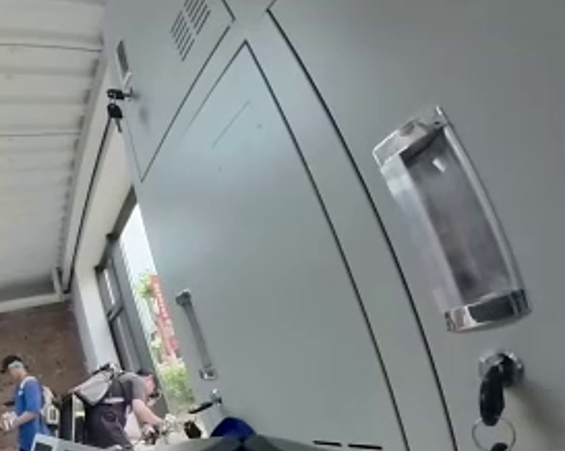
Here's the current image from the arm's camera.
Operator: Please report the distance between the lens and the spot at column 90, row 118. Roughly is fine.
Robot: about 183 cm
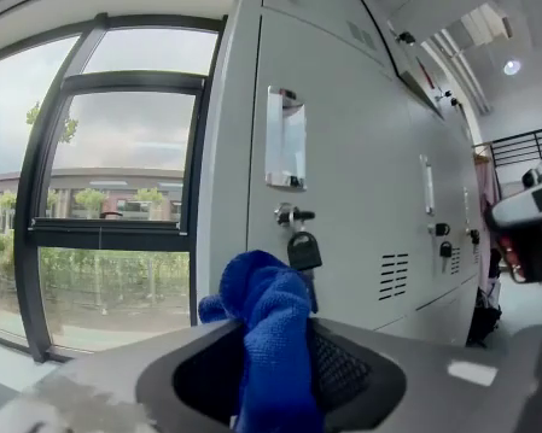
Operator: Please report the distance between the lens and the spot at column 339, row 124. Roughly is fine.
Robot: about 20 cm
